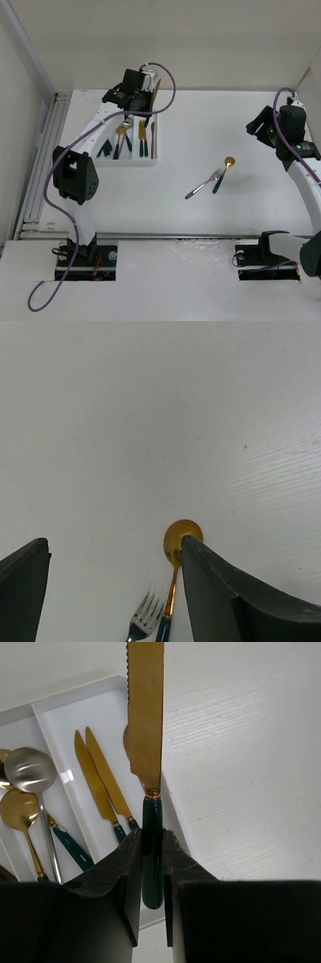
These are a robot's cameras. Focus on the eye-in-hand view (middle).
Operator: what sideways move puts the gripper in line with the loose fork located at [141, 627] (centimeters)? Tell me briefly.
Robot: 2.1 cm to the right.
Operator: From the fingertips, how far forward (along the gripper axis) is the loose fork located at [141, 627] (centimeters)? Tell me briefly.
Robot: 5.1 cm.
